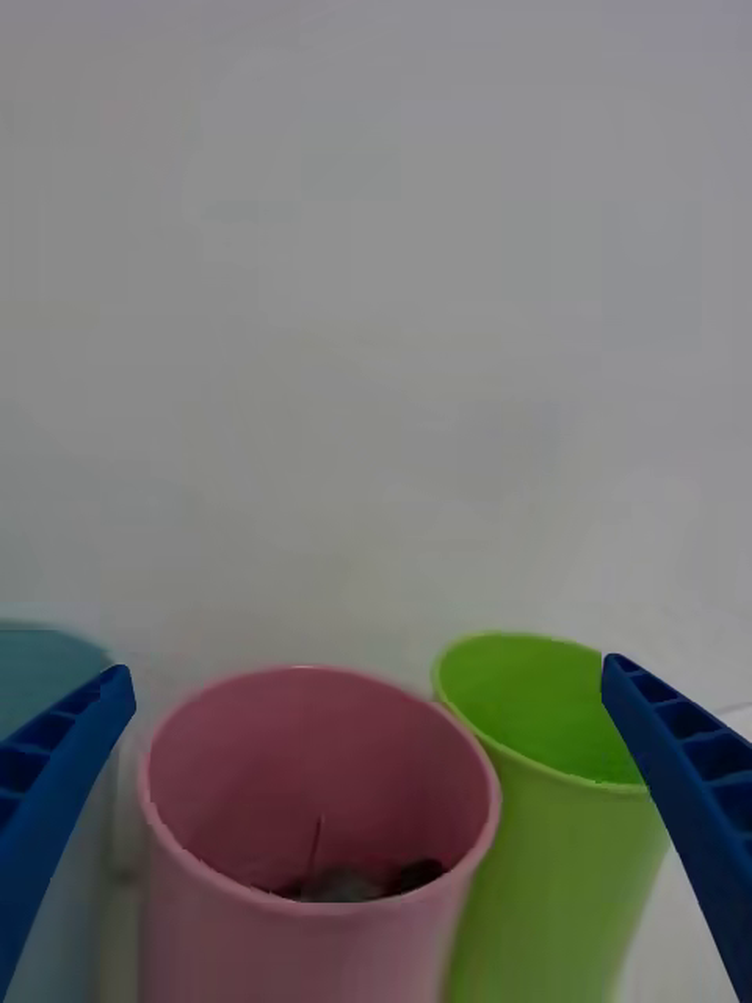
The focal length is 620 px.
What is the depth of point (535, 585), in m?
0.576
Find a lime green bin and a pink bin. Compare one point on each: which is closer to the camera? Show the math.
Lime green bin: pixel (578, 843), depth ~ 31.4 cm
Pink bin: pixel (238, 789), depth ~ 35.8 cm
Depths: 31.4 < 35.8
Answer: lime green bin
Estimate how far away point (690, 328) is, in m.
0.564
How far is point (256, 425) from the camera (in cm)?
41.5
